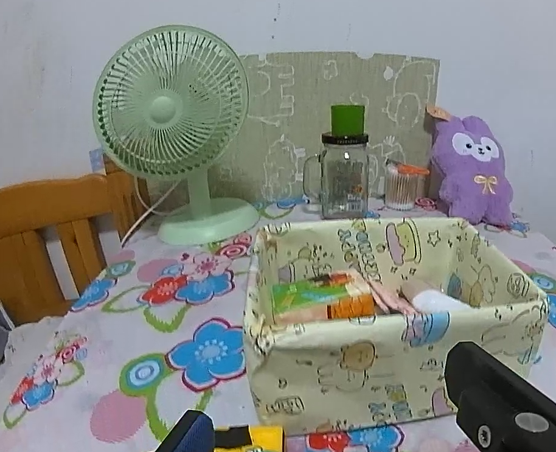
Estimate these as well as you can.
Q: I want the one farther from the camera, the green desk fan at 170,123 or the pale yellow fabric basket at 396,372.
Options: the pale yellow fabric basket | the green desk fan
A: the green desk fan
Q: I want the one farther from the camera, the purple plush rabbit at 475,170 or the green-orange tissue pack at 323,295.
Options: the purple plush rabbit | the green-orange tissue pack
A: the purple plush rabbit
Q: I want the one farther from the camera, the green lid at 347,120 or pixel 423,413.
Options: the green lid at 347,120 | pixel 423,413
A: the green lid at 347,120
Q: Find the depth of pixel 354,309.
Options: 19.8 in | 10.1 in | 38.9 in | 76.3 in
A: 10.1 in
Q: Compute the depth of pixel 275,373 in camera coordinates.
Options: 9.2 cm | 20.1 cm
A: 20.1 cm
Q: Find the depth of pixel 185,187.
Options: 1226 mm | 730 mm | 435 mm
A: 730 mm
